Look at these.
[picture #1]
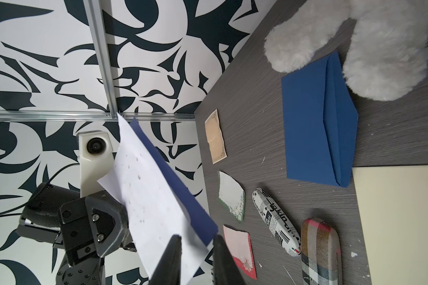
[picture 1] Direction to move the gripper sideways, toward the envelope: right.
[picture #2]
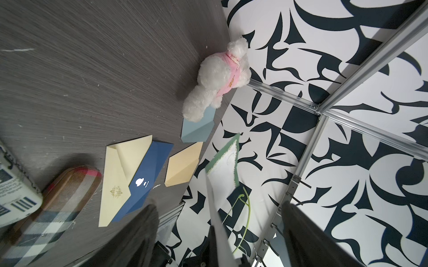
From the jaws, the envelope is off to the left as seen in the photo.
